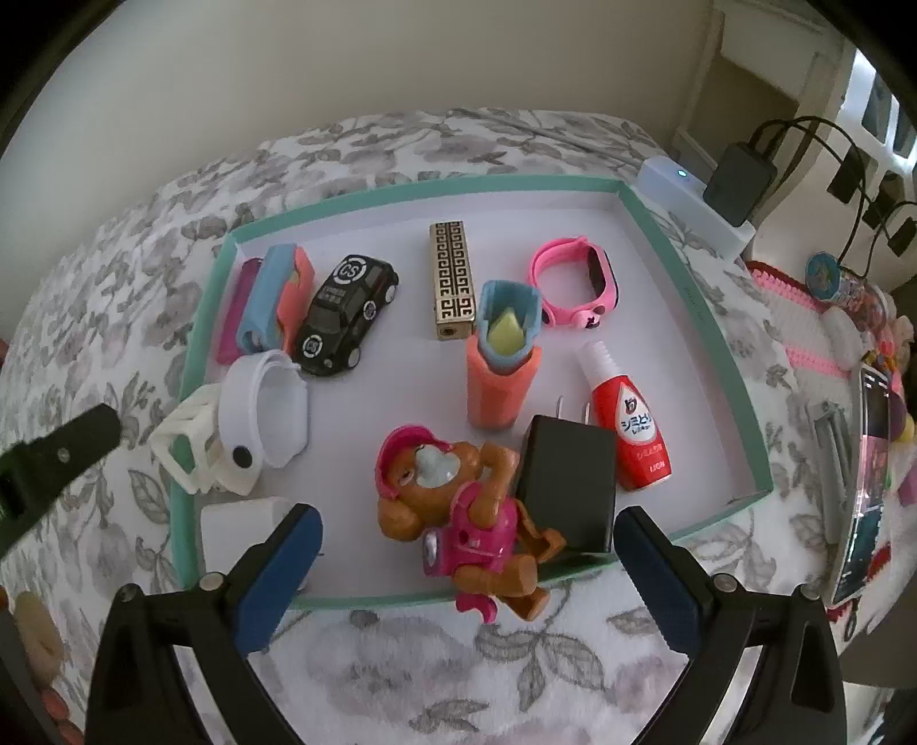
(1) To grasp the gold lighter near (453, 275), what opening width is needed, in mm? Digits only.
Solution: 21
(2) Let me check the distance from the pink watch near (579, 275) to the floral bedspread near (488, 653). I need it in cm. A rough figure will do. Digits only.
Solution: 21
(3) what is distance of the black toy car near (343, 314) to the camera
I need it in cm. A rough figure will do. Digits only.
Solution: 16
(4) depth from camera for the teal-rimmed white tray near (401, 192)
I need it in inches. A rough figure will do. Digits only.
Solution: 8
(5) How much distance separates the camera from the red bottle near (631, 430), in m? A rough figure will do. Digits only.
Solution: 0.14
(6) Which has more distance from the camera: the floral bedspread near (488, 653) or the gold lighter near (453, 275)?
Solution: gold lighter
